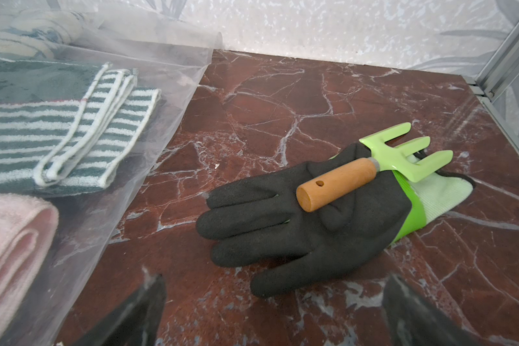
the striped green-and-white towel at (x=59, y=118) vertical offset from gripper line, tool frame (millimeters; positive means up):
21
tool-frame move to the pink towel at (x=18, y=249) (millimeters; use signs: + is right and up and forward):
[-178, -32, 44]
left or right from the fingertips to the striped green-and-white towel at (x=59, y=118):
left
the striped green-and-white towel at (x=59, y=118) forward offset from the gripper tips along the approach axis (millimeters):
157
